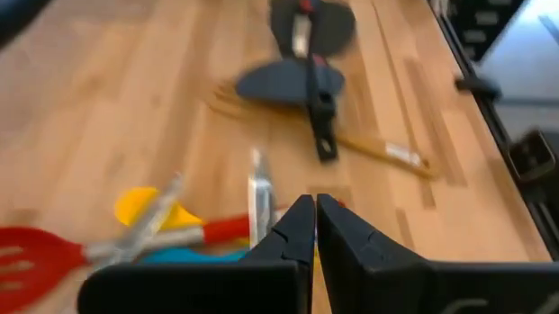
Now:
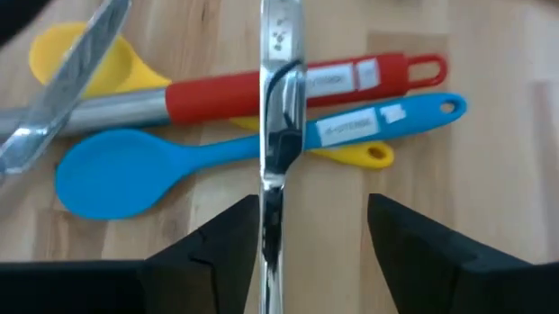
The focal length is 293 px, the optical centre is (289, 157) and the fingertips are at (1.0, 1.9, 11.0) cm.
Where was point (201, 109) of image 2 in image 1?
[221, 235]
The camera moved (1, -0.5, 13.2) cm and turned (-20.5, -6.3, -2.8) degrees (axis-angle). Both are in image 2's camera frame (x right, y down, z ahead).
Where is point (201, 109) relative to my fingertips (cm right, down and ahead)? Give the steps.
In image 1: (221, 235)
Lens distortion: small
Corrected for the turn = (221, 235) rotated by (20.5, 6.3, 2.8) degrees = (255, 125)
Shift in x = 255 - 201 = 54 px
Pixels from centre = 255 - 289 = -34 px
Depth = (focal length * move right - pixels from centre * move ahead) / shift = (293 * 1 - (-34) * 13.2) / 54 = (293 - (-448.8)) / 54 = 741.8 / 54 = 13.7 cm
Right of the camera = (x - centre x) * depth / focal length = (201 - 289) * 13.7 / 293 = -4.1 cm
Down from the camera = (y - centre y) * depth / focal length = (109 - 157) * 13.7 / 293 = -2.2 cm
Offset = (right, down, depth) - fingertips = (-4.1, -2.2, 13.7) - (1.0, 1.9, 11.0) = (-5.1, -4.1, 2.7) cm
Would closing now pinch that exact spot? no
